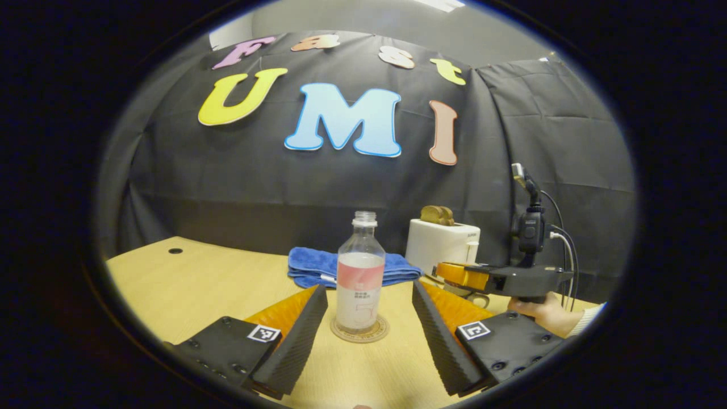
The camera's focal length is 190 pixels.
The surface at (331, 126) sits 21.0 in from the camera.
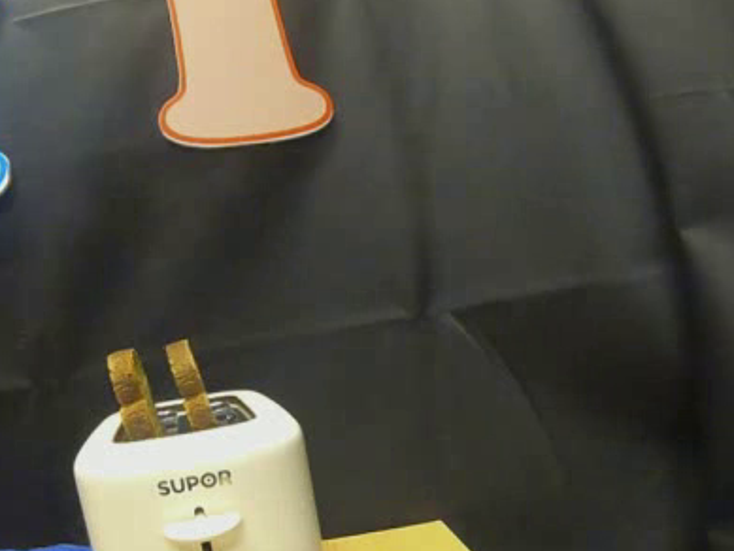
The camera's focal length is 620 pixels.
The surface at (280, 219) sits 21.0 in from the camera.
